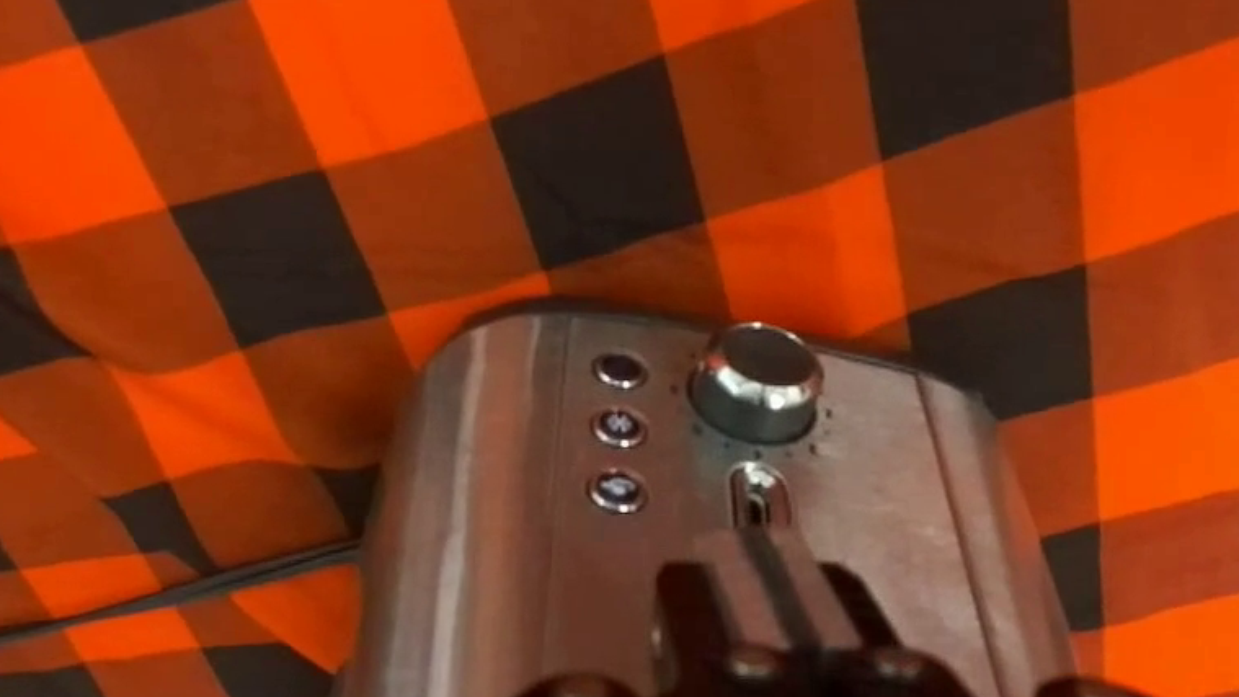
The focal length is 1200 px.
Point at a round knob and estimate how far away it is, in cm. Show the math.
Pixel: (761, 372)
Opposite edges: (698, 368), (816, 398)
Span in the image = sqrt((816 - 698)^2 + (398 - 368)^2) = 122 px
True span ≈ 2.4 cm
Distance from the camera = focal length * true span / span in the image = 1200 * 2.4 / 122 = 23.6 cm
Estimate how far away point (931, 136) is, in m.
0.26
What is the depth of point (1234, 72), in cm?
24.2
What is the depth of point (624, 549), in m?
0.22
